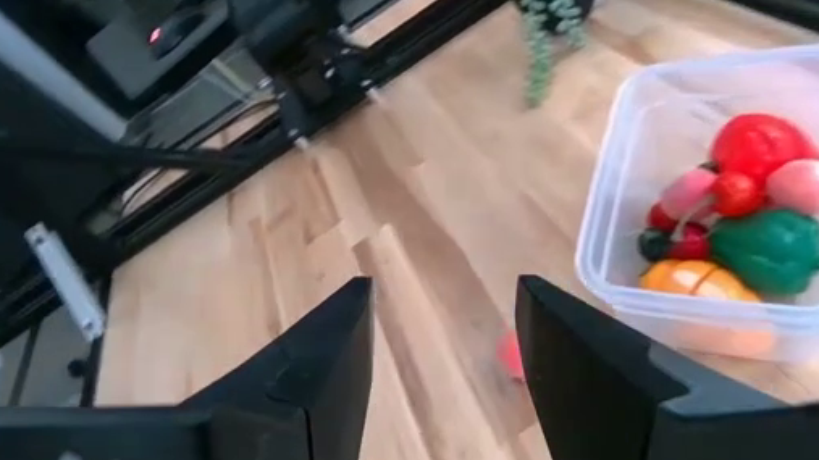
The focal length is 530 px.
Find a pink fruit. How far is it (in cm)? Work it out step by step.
Position in the image: (803, 181)
Endpoints: (801, 160), (801, 212)
Apparent size = 212 - 160 = 52 px
True size ≈ 2.8 cm
Depth = focal length · true size / apparent size = 530 · 2.8 / 52 = 28.5 cm
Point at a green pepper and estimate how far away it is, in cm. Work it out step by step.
Position in the image: (764, 244)
Endpoints: (767, 210), (767, 292)
Apparent size = 292 - 210 = 82 px
True size ≈ 4.5 cm
Depth = focal length · true size / apparent size = 530 · 4.5 / 82 = 29.1 cm
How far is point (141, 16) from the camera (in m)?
1.160
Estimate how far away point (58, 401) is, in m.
1.979
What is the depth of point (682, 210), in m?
0.319
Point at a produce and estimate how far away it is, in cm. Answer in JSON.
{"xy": [688, 278], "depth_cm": 29.7}
